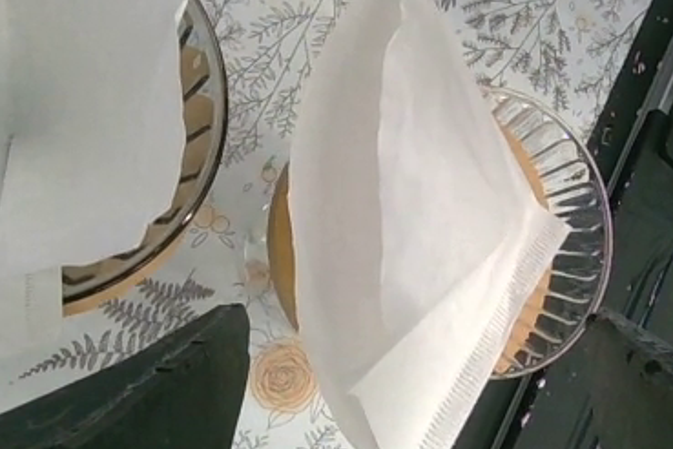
Measured at the fingertips, my distance to the folded white paper coffee filter at column 411, row 199 is 45 millimeters.
